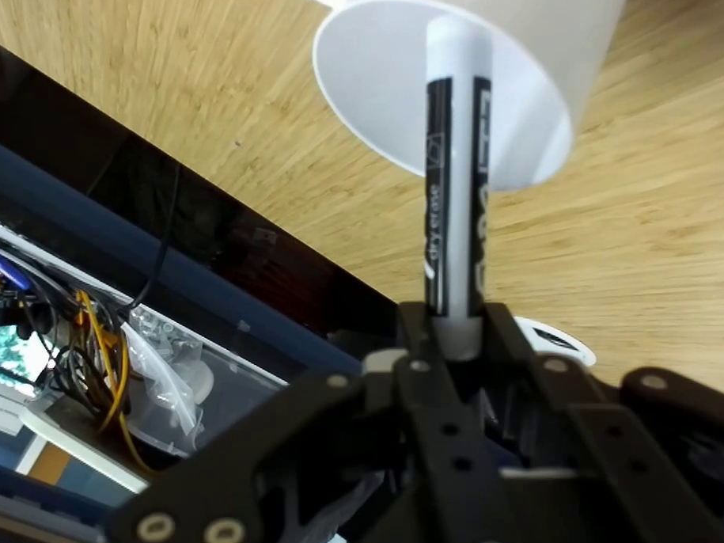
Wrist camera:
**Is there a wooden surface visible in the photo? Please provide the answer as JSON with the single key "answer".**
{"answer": "yes"}

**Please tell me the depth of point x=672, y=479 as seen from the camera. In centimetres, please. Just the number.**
8.7

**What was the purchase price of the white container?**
The purchase price cannot be determined from the photo.

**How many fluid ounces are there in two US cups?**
There are 16 US fluid ounces in two US cups.

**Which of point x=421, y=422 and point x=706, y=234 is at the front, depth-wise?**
point x=421, y=422

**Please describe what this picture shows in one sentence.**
A black robotic gripper holds a dry erase marker near a white, round-mouthed container on a wooden surface, with a bin of cables and other items visible at the lower left.

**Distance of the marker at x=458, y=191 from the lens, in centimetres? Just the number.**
15.0

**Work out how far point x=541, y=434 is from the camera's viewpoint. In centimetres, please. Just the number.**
12.2

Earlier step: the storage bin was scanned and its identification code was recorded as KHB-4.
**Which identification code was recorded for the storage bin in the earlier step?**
The recorded identification code was KHB-4.

